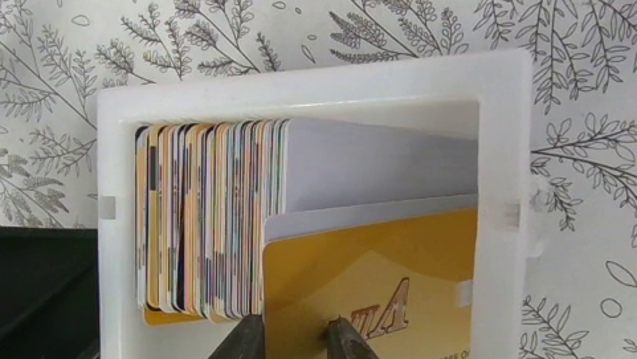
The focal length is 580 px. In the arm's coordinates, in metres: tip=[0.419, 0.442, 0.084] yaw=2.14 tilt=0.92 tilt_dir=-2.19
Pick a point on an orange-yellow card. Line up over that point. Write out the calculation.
Orange-yellow card: pixel (382, 276)
Going straight down, the gripper lands at: (296, 327)
Gap right in the image ≈ 0.018 m
Gap up in the image ≈ 0.012 m
Image right, in the arm's axes = (cos(yaw), sin(yaw)) = (cos(2.14), sin(2.14)) = (-0.539, 0.842)
Image up, in the arm's axes = (-sin(yaw), cos(yaw)) = (-0.842, -0.539)
Move = gap right * image right + gap up * image up = 0.018 * (-0.539, 0.842) + 0.012 * (-0.842, -0.539) = (-0.020, 0.009) m
Target = tip + move = (0.419, 0.442) + (-0.020, 0.009) = (0.399, 0.451) m
Distance to move = sqrt((-0.020)^2 + 0.009^2) = 0.022 m
Lined up before moving (within 0.02 m)? 0.022 >= 0.02, so no
